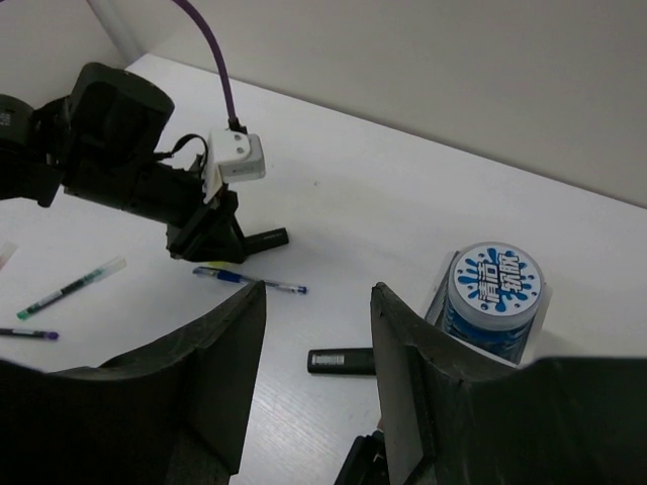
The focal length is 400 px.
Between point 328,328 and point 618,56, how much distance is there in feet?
1.245

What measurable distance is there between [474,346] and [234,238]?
27.8 cm

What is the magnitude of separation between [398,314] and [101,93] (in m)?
0.294

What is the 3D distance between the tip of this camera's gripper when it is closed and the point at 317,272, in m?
0.324

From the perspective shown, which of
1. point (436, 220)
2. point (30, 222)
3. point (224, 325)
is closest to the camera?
point (224, 325)

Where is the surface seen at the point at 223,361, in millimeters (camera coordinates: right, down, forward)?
(-26, 29, 94)

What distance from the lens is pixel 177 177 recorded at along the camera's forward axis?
1.240ft

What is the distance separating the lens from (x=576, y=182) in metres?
0.480

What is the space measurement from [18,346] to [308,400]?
371mm

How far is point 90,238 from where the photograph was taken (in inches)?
22.17

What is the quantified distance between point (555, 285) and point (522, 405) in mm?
439

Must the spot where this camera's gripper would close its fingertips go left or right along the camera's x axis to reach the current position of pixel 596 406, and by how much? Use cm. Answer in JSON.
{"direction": "right", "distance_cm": 2.7}

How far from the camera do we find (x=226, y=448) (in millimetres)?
97

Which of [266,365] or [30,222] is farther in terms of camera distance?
[30,222]

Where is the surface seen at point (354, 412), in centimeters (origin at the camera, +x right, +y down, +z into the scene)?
(2.1, 16.5, 37.6)

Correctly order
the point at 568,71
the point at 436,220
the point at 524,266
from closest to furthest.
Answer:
the point at 524,266 → the point at 568,71 → the point at 436,220

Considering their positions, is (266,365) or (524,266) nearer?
(524,266)

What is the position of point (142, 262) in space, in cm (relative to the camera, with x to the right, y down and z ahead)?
(-25.3, 3.0, 52.4)

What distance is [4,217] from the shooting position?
619 millimetres

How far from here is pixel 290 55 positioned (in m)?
0.605

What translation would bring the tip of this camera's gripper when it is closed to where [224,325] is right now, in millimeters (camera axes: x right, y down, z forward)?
(-21, 2, -50)

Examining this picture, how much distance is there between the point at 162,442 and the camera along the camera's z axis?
0.062 m

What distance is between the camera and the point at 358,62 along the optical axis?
53.9 centimetres

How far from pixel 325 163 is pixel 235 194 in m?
0.207

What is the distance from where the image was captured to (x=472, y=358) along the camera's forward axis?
7.8 cm

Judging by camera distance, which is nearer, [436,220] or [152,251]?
[436,220]

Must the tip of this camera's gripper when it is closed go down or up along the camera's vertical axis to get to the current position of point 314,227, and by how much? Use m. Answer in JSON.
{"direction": "up", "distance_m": 0.034}
